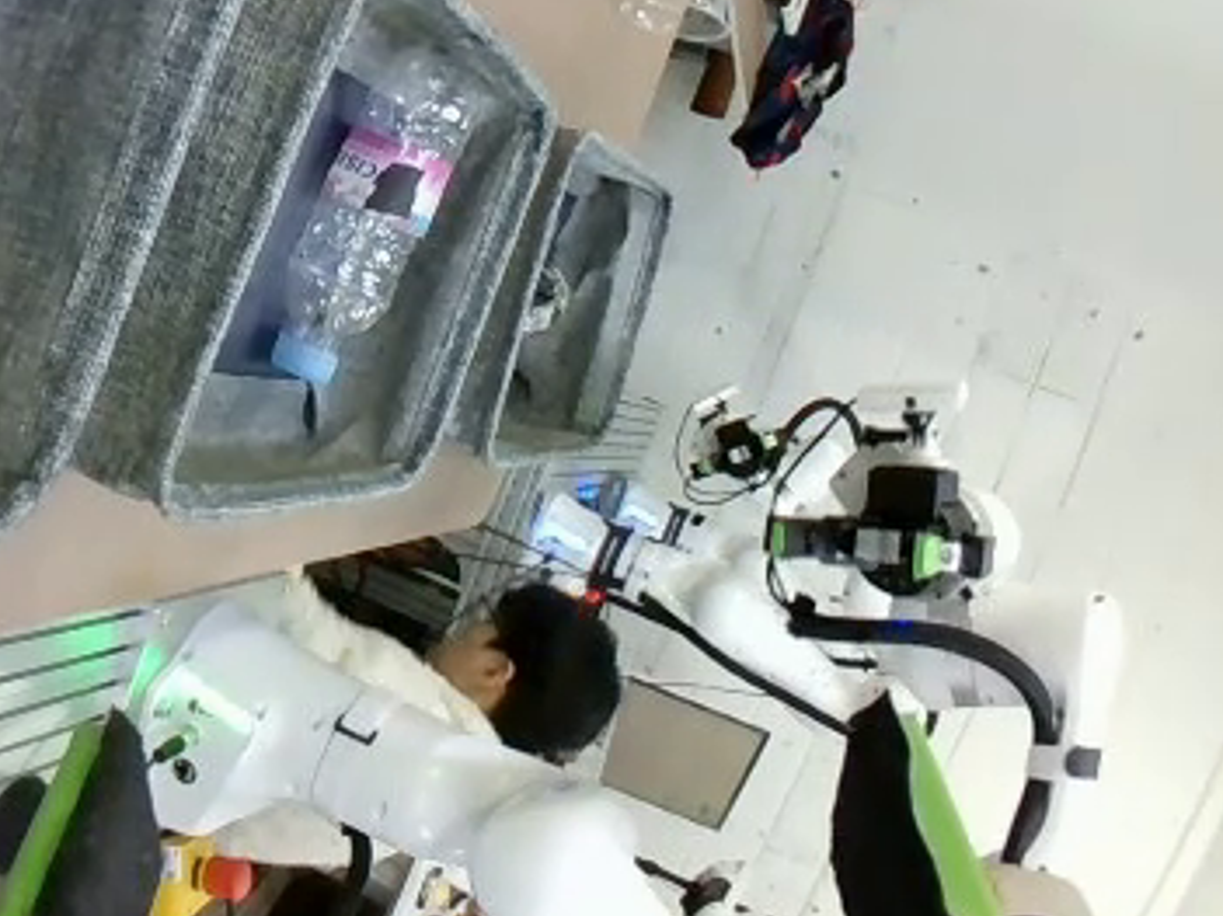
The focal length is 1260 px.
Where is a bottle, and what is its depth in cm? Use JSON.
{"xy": [405, 137], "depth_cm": 58.3}
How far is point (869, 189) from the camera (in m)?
3.547
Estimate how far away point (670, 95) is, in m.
3.697
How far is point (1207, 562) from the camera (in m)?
3.178
